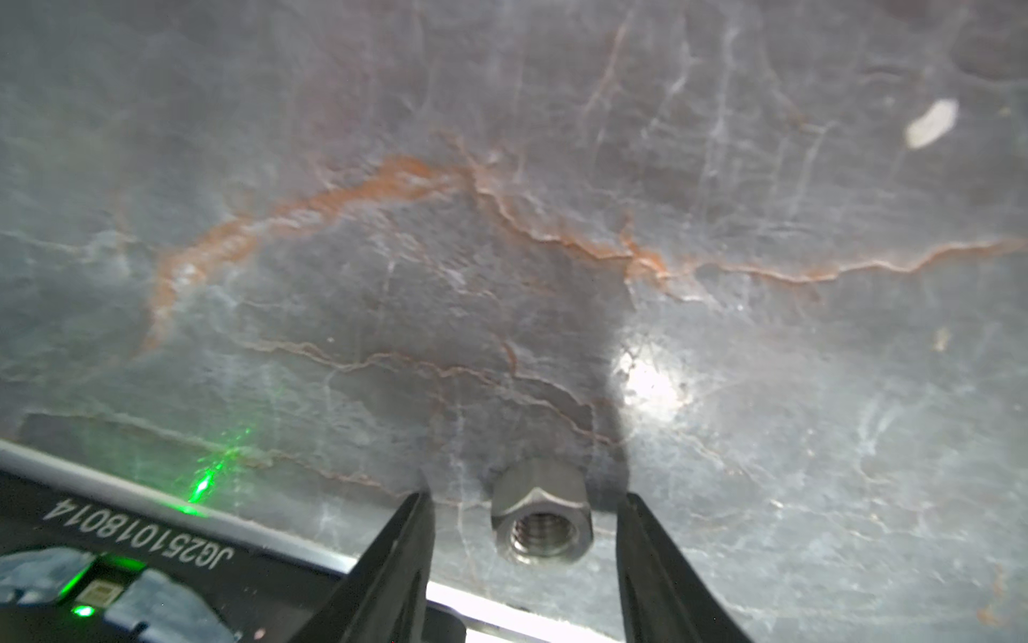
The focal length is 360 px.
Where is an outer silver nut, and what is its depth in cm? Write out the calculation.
Position in the image: (540, 501)
Edges: (491, 513), (590, 509)
Span in the image = √((590 - 491)² + (513 - 509)²) = 99 px
Actual span ≈ 2.4 cm
Depth = focal length × actual span / span in the image = 360 × 2.4 / 99 = 8.7 cm
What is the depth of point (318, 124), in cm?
6.4
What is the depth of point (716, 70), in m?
0.061
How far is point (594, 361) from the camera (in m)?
0.082
